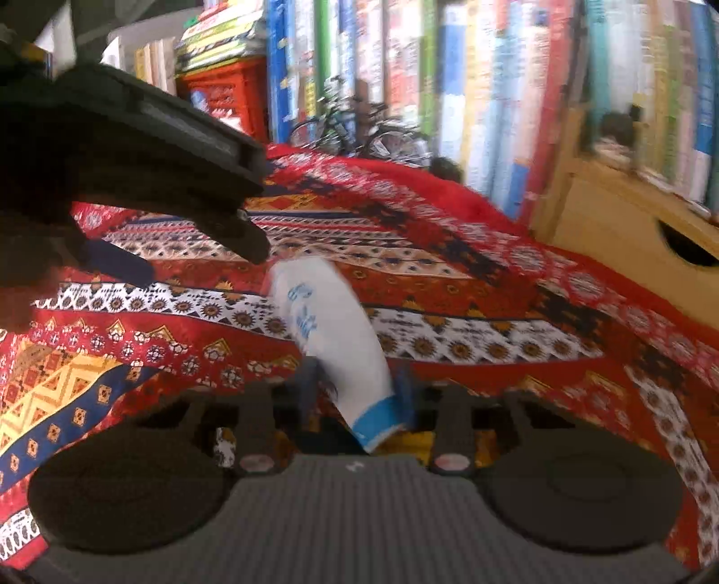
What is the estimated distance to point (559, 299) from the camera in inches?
8.54

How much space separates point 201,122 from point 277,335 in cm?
13.6

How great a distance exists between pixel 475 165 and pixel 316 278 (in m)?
0.24

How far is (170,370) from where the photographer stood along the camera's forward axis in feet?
0.58

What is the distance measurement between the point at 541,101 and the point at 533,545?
286 millimetres

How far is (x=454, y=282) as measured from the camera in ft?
0.77

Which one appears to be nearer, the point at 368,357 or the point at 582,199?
the point at 368,357

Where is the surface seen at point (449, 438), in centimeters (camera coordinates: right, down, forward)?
(2.0, 3.3, 6.6)

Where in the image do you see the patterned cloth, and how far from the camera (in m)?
[449, 287], 0.232 m

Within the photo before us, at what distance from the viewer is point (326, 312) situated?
15.2 centimetres

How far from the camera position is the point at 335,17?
283mm

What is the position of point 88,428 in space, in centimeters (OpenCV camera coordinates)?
(-16.5, 8.7, 14.3)

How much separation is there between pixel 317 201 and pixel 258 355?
18.5 centimetres

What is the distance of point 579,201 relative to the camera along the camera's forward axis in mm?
217

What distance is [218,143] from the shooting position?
0.10 meters

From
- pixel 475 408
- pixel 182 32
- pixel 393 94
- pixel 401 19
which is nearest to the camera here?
pixel 475 408

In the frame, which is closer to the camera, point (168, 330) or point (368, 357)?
point (368, 357)

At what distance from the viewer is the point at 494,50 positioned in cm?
22.5
